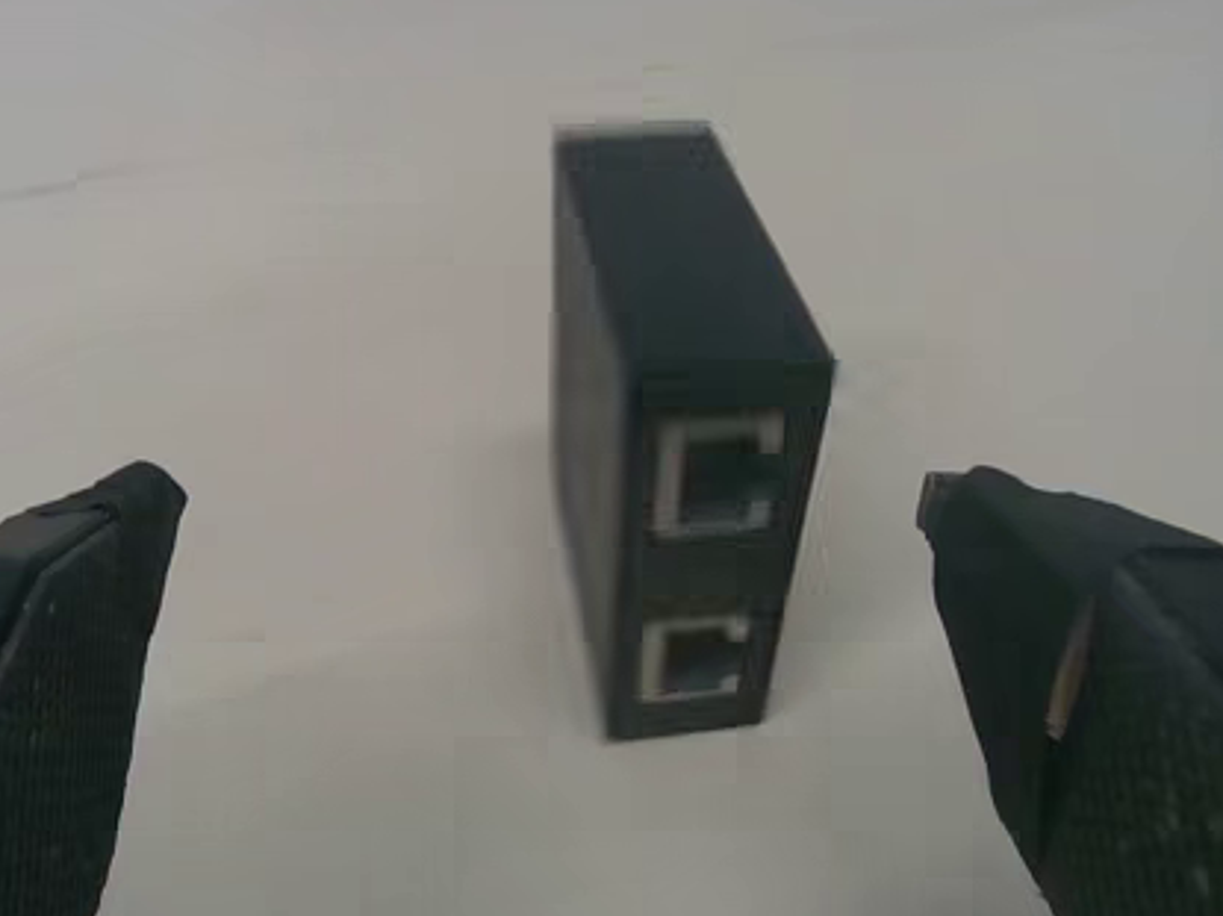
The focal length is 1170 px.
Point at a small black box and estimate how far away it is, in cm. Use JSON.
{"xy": [694, 363], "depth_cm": 10.6}
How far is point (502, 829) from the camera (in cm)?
12.4
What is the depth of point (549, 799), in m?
0.127
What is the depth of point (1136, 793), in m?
0.069
